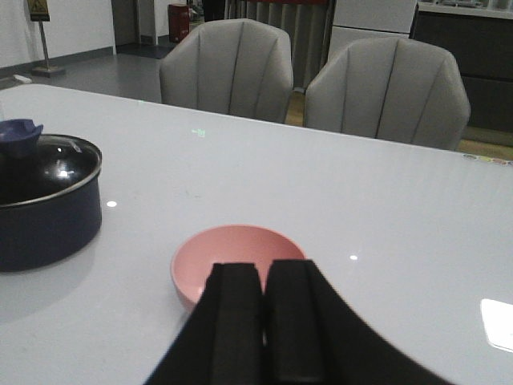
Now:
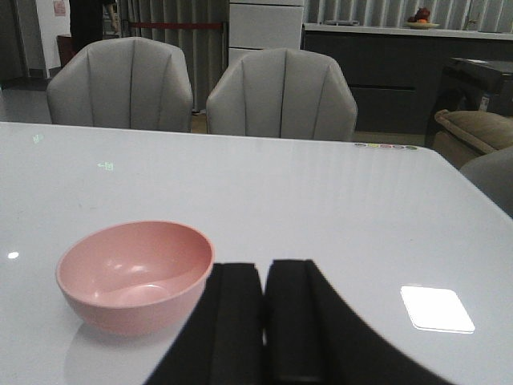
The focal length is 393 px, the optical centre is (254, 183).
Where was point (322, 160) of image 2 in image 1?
[424, 170]
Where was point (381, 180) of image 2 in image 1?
[489, 203]
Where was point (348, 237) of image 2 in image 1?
[445, 265]
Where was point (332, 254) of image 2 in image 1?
[425, 283]
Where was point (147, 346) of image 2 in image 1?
hidden
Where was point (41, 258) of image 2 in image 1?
[152, 241]
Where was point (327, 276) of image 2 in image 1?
[418, 306]
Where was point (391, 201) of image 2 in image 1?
[499, 230]
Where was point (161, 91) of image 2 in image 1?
[262, 75]
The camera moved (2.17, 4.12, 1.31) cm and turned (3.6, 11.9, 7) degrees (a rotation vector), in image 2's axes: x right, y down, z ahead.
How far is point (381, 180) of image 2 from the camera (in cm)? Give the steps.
Match in image 1: (489, 203)
Lens distortion: small
Corrected for the turn = (489, 203) rotated by (-3.6, -11.9, -7) degrees = (392, 203)
Disparity in y = 203 - 180 = 23 px
Pixels from centre = 203 - 183 = 20 px
Depth = (focal length · move down - pixels from centre · move ahead) / disparity = (393 · 4.12 - 20 · 1.31) / 23 = (1619.16 - 26.2) / 23 = 1592.96 / 23 = 69.3 cm
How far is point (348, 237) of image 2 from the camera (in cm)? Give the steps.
Match in image 1: (445, 265)
Lens distortion: small
Corrected for the turn = (445, 265) rotated by (-3.6, -11.9, -7) degrees = (363, 266)
Disparity in y = 266 - 237 = 29 px
Pixels from centre = 266 - 183 = 83 px
Depth = (focal length · move down - pixels from centre · move ahead) / disparity = (393 · 4.12 - 83 · 1.31) / 29 = (1619.16 - 108.73) / 29 = 1510.43 / 29 = 52.1 cm
